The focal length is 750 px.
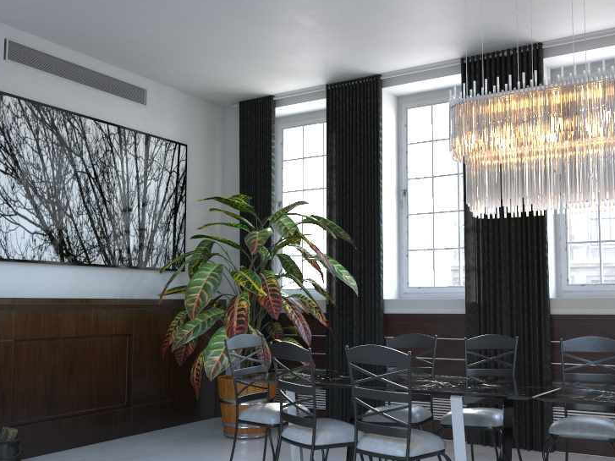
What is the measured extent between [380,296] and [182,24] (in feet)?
9.46

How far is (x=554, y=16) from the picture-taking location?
5.51 meters

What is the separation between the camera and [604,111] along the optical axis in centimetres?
384

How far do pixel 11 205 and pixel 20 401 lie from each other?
4.90 feet

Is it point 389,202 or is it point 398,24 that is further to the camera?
point 389,202

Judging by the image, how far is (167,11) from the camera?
5587mm

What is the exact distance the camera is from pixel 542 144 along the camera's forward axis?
405 centimetres

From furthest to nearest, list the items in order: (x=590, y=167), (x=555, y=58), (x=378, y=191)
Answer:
(x=378, y=191), (x=555, y=58), (x=590, y=167)

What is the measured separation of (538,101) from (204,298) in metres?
3.26

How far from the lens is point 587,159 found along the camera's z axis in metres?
3.93

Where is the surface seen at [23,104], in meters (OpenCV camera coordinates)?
(-2.20, -0.98, 5.98)

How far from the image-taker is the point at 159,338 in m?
7.17

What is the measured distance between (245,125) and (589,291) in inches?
152

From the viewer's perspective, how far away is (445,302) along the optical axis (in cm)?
649

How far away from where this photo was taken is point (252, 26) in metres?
5.85

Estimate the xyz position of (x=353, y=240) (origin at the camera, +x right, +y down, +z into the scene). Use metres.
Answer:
(0.43, 0.09, 6.98)

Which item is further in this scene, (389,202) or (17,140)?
(389,202)

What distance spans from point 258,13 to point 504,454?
3.53m

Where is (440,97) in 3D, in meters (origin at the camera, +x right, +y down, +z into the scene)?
(1.26, -1.26, 7.05)

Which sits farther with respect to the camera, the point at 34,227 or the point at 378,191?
the point at 378,191

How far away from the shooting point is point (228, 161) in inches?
321

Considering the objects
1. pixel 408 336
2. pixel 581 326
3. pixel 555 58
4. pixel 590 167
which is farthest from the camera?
pixel 555 58

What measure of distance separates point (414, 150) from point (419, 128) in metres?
0.22
